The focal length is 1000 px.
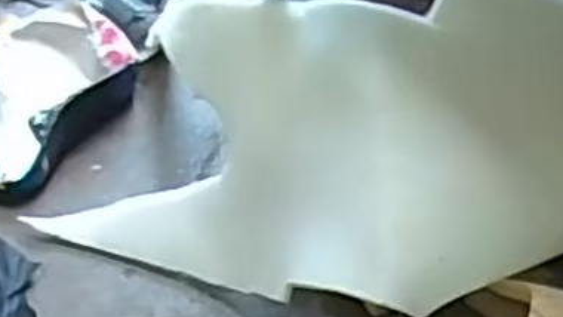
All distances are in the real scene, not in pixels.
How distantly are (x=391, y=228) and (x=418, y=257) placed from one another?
0.028 m

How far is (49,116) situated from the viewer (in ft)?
3.172

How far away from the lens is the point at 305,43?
2.651ft

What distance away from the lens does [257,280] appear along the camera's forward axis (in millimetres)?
803

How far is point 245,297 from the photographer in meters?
0.844

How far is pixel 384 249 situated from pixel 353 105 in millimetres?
114

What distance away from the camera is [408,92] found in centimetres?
74.5

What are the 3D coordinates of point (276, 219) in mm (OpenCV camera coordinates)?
(-4, 49, 796)

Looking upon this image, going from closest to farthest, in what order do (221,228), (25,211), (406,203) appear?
(406,203) → (221,228) → (25,211)

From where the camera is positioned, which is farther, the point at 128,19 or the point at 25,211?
the point at 128,19

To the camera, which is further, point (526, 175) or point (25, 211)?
point (25, 211)

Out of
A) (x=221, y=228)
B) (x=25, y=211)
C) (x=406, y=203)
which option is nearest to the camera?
(x=406, y=203)

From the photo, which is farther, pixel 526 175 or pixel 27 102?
pixel 27 102

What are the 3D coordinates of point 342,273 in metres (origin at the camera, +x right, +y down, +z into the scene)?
(0.046, 0.085, 0.743)

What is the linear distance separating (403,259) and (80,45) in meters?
0.501

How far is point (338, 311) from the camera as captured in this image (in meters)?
0.831

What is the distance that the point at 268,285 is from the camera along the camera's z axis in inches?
31.23

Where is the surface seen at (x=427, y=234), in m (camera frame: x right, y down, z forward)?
(0.106, 0.056, 0.732)

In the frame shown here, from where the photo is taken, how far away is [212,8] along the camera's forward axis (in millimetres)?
908

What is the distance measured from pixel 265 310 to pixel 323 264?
0.328ft

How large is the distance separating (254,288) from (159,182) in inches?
7.86

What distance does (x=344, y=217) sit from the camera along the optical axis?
2.476 ft

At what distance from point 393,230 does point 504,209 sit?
0.091 metres
